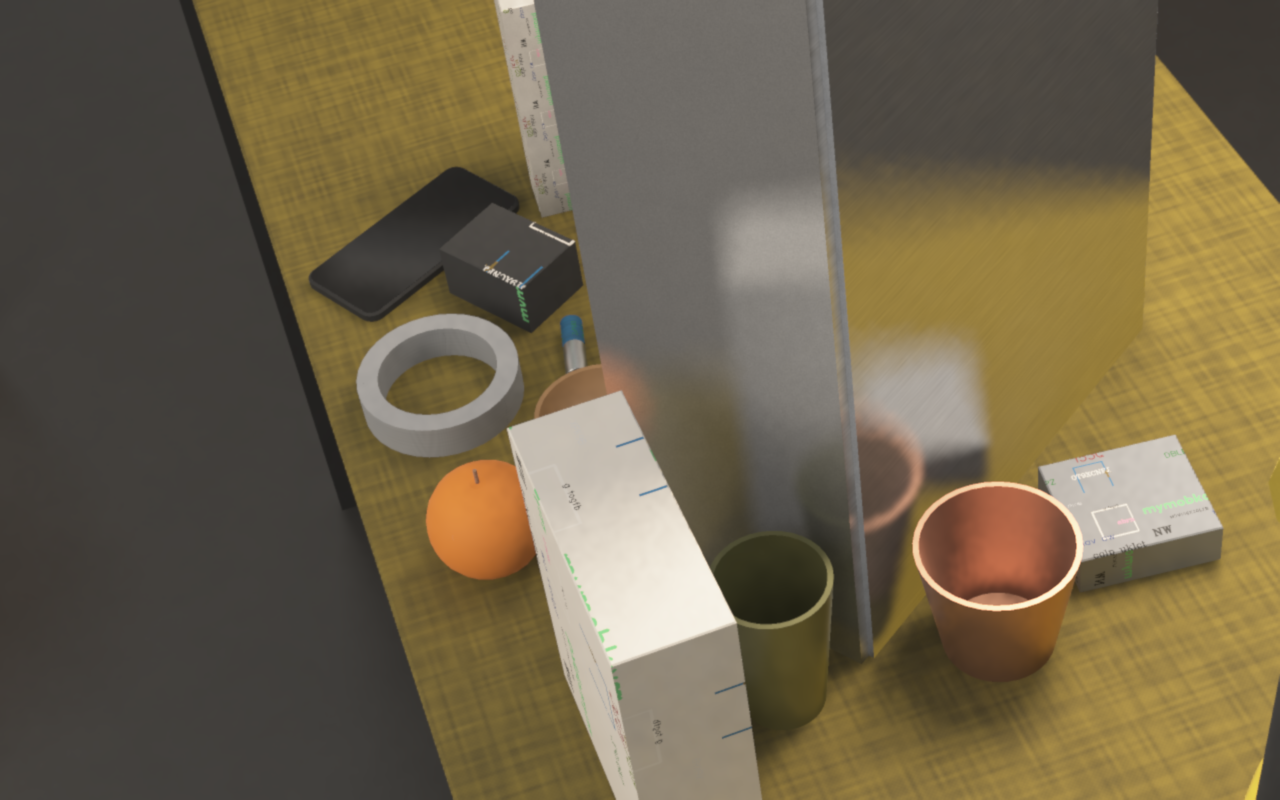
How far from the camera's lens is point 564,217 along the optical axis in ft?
5.202

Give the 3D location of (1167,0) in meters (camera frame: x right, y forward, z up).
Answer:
(0.631, 2.791, 0.478)

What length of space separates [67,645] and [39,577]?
0.102m

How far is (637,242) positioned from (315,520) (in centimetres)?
126.5

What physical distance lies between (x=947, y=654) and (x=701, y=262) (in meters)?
0.289

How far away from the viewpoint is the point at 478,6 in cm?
176.7

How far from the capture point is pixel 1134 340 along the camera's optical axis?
4.728 feet

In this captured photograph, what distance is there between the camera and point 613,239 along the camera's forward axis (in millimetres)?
1176

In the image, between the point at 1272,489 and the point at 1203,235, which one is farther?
the point at 1203,235

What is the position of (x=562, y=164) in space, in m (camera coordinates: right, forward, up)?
(-0.052, 1.560, 0.157)

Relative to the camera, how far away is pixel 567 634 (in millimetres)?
1213

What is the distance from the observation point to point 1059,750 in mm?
1238

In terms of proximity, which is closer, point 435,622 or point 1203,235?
point 435,622

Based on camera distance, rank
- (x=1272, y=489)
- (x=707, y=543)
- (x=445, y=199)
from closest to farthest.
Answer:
(x=1272, y=489) < (x=707, y=543) < (x=445, y=199)

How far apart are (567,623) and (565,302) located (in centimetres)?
37.9

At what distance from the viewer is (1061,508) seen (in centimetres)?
125.1

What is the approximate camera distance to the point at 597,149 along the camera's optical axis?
113.4 cm
